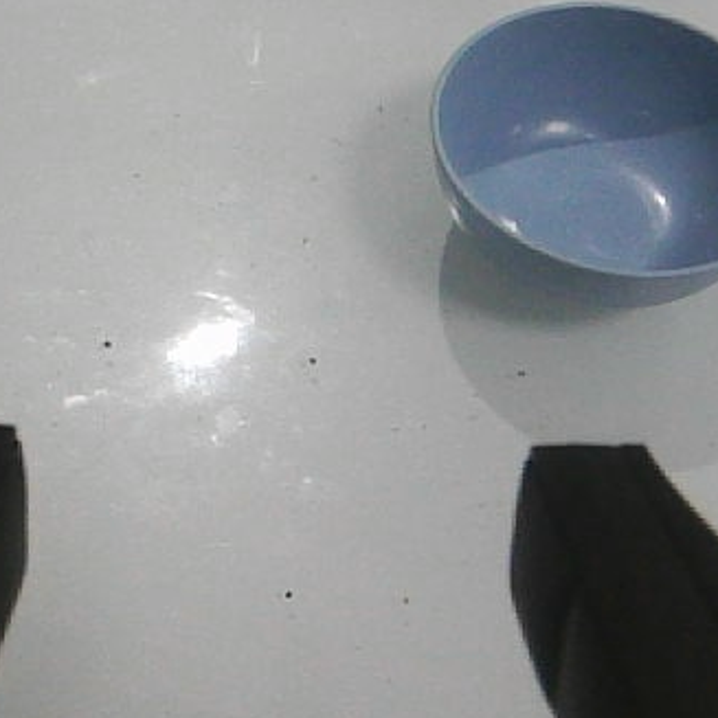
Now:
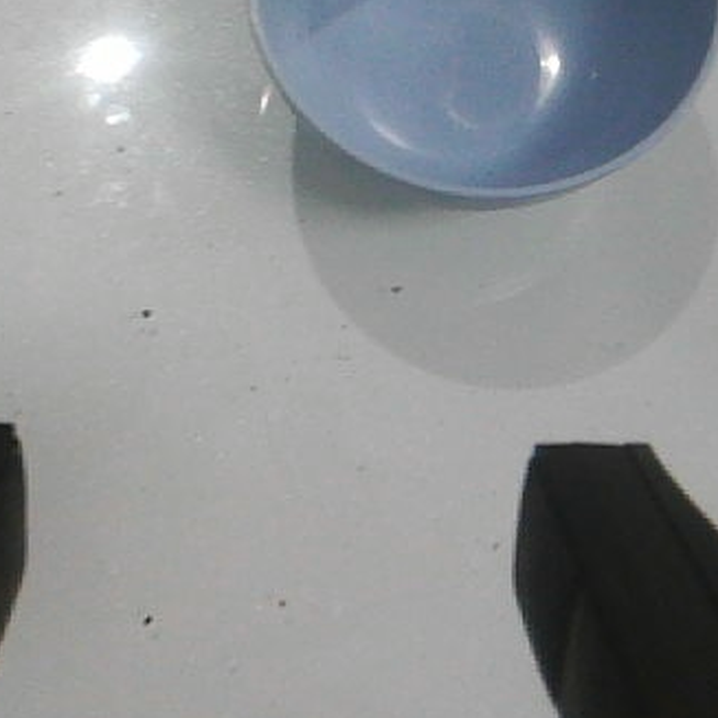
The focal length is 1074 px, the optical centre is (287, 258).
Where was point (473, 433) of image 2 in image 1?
hidden
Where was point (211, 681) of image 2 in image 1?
[332, 666]
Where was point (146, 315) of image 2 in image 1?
[311, 362]
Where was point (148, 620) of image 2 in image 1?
[282, 607]
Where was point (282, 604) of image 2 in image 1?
[400, 612]
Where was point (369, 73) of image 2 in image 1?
[509, 214]
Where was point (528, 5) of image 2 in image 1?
[643, 181]
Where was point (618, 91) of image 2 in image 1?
[717, 237]
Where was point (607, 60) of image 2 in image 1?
[708, 218]
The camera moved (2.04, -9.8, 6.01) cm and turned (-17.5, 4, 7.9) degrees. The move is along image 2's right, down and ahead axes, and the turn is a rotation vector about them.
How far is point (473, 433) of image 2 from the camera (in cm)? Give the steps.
In image 1: hidden, so can't triangulate
Estimated depth ≈ 31.9 cm
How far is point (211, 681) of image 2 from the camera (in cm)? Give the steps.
In image 1: (332, 666)
Lens distortion: small
With the camera's turn undone = (332, 666) rotated by (17.5, -4, -7.9) degrees = (286, 316)
Parallax in y = 316 − 681 = -365 px
Pixels from centre = 316 − 258 = 58 px
Depth = (focal length × move down − pixels from centre × move ahead) / parallax = (1074 × (-9.8) − 58 × 6.01) / (-365) = (-10525.2 − 348.58) / (-365) = -10873.78 / (-365) = 29.8 cm
